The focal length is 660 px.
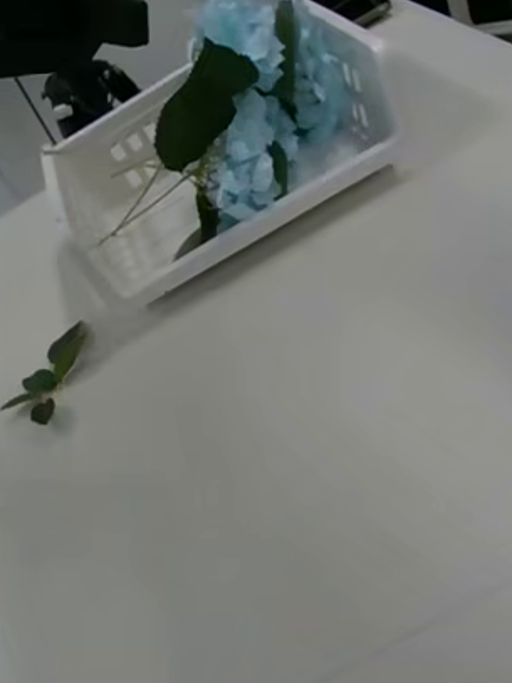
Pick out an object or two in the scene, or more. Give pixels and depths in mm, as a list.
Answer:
- blue flowers (254, 111): 703 mm

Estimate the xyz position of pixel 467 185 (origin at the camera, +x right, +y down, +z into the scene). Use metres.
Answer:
(0.203, -0.149, 0.654)

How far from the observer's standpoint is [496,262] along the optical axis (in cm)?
57.0

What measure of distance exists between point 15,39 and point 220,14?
15.21 inches

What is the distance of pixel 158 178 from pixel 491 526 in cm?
63.5

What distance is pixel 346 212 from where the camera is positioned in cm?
70.1

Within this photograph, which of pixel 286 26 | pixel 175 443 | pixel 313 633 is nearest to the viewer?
pixel 313 633

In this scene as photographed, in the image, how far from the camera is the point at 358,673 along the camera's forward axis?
0.384 meters

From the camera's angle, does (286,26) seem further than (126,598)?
Yes

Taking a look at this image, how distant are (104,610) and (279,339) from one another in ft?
0.909

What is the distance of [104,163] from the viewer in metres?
0.865

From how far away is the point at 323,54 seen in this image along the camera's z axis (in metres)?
0.736

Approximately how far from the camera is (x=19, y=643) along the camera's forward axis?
0.494 m

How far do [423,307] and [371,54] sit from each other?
0.270 metres

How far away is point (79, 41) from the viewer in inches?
14.45

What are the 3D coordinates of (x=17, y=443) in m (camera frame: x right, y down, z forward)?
(-0.243, 0.105, 0.660)

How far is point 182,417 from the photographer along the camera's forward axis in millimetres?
592
